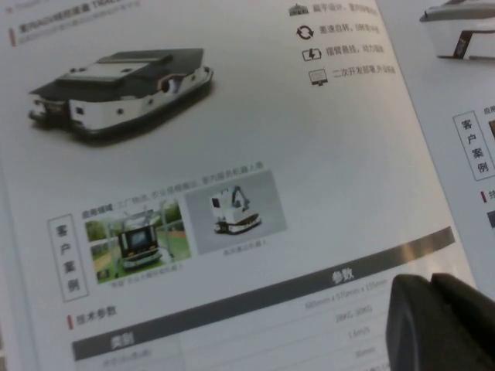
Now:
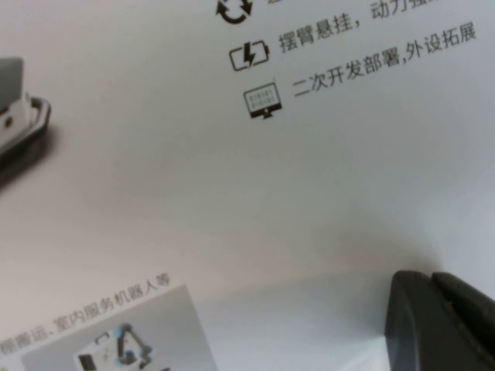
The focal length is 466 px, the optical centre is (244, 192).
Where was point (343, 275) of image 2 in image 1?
[324, 200]
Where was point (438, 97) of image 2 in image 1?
[370, 124]
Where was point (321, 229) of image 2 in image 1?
[314, 178]
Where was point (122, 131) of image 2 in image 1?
[227, 125]
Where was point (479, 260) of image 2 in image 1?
[392, 200]
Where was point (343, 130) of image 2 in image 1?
[325, 134]
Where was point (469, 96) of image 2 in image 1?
[385, 124]
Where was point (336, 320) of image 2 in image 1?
[320, 221]
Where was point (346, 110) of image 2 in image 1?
[327, 125]
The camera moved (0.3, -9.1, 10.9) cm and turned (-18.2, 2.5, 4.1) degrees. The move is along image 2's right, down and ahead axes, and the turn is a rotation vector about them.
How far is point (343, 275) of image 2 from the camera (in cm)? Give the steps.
In image 1: (324, 200)
Lens distortion: small
Corrected for the turn = (324, 200) rotated by (18.2, -2.5, -4.1) degrees = (301, 43)
Disparity in y = 43 - 275 = -232 px
Pixels from centre = 43 - 192 = -149 px
Depth = (focal length × move down - pixels from centre × move ahead) / disparity = (466 × (-9.1) - (-149) × 10.9) / (-232) = (-4240.6 - (-1624.1)) / (-232) = -2616.5 / (-232) = 11.3 cm
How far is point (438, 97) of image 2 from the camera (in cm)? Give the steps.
In image 1: (370, 124)
Lens distortion: small
Corrected for the turn = (370, 124) rotated by (18.2, -2.5, -4.1) degrees = (349, -48)
Disparity in y = -48 - 97 = -145 px
Pixels from centre = -48 - 192 = -240 px
Depth = (focal length × move down - pixels from centre × move ahead) / disparity = (466 × (-9.1) - (-240) × 10.9) / (-145) = (-4240.6 - (-2616)) / (-145) = -1624.6 / (-145) = 11.2 cm
